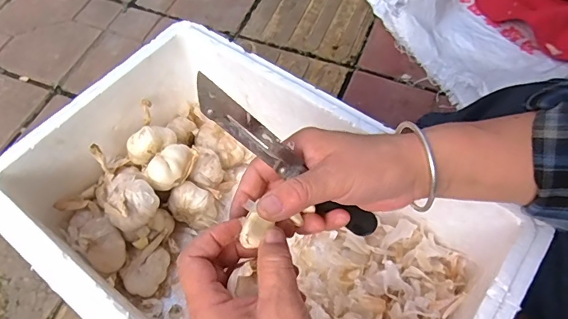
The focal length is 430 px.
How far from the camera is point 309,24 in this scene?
1.087 meters

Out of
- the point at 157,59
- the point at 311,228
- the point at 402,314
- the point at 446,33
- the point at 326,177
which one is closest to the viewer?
the point at 326,177

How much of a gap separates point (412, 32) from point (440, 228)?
27.84 inches

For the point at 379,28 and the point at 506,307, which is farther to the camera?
the point at 379,28

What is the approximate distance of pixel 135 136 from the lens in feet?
1.585

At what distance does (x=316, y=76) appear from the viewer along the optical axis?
1001mm

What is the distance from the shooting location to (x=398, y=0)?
101.8 centimetres

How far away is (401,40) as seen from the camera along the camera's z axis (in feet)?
3.408

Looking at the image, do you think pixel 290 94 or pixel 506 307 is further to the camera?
pixel 290 94

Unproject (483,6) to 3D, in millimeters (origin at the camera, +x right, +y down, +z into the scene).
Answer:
(497, -382, 1081)

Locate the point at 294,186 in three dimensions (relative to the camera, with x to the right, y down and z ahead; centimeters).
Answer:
(0.7, 1.7, 26.9)

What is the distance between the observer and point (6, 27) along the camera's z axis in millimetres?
1098

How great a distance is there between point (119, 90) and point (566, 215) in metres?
0.426

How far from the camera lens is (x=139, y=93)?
0.493m

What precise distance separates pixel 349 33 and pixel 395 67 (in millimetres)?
144

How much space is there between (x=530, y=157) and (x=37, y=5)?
124.6cm

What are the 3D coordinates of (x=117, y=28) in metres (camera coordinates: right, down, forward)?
(-0.417, -0.327, 1.085)

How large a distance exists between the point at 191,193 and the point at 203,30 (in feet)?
0.612

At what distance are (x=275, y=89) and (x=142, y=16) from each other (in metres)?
0.805

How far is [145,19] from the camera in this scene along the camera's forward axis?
110.5 cm

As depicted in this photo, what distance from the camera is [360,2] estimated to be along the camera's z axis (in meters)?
1.109

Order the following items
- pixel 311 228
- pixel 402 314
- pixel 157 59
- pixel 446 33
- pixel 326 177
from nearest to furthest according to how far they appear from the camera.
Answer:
pixel 326 177
pixel 311 228
pixel 402 314
pixel 157 59
pixel 446 33

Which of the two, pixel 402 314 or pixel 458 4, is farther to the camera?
pixel 458 4
